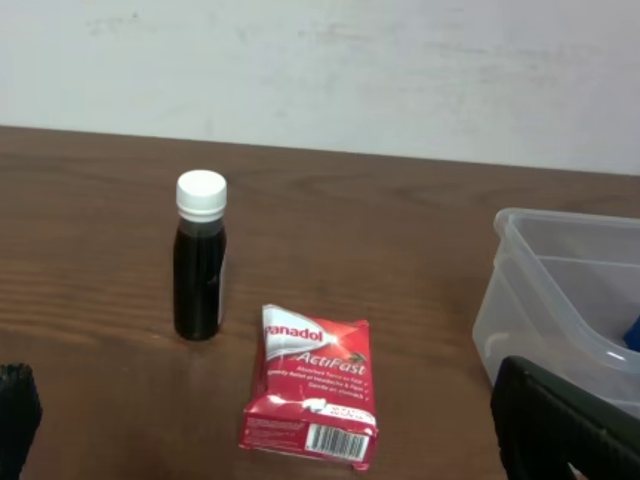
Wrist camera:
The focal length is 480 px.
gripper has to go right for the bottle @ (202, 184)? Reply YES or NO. NO
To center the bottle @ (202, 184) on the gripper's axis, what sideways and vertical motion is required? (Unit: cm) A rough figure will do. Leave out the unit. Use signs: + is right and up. [-3, -4]
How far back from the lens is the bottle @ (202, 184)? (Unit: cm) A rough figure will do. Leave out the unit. 28
